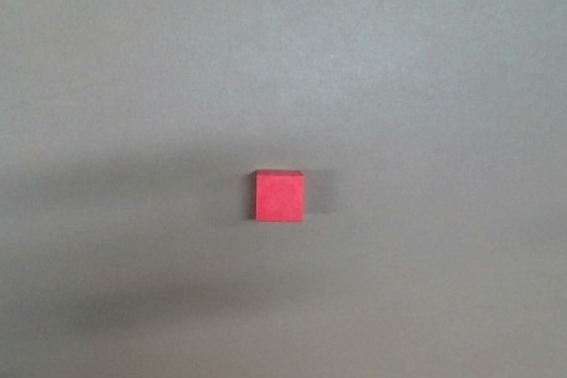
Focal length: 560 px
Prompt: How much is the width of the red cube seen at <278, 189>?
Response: 35 mm

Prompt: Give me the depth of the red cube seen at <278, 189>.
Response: 413 mm

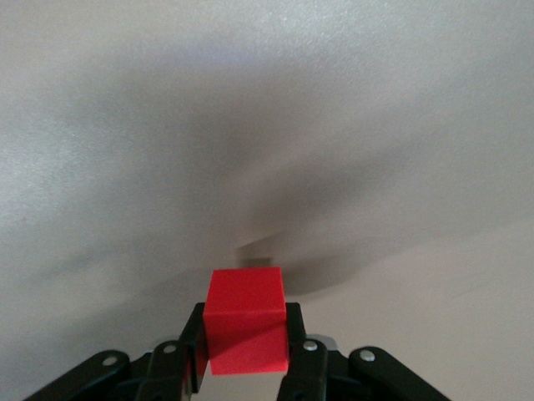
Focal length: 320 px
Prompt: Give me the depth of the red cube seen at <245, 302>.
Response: 140 mm

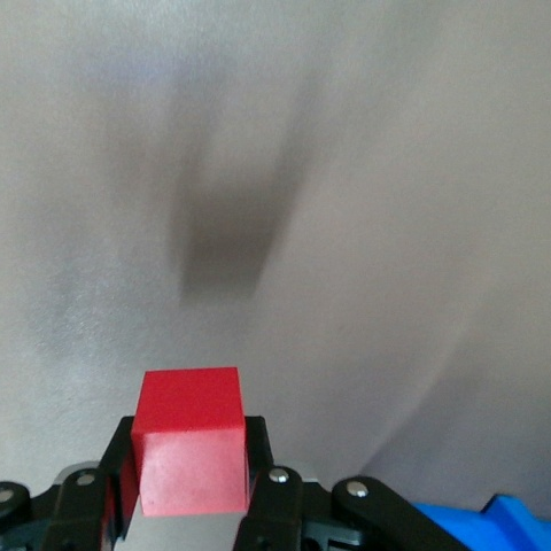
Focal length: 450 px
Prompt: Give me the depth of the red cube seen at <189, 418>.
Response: 140 mm

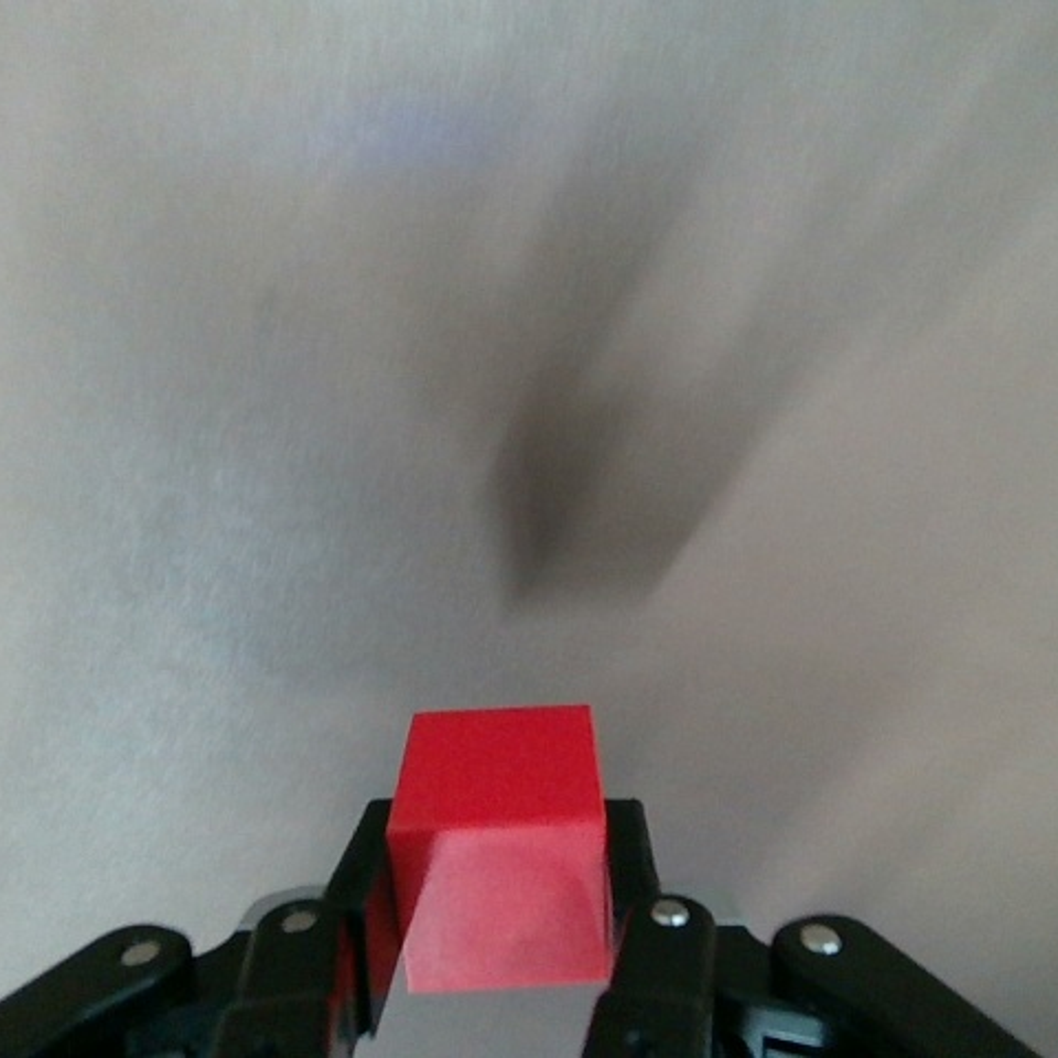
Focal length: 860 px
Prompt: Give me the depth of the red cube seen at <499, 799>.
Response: 141 mm

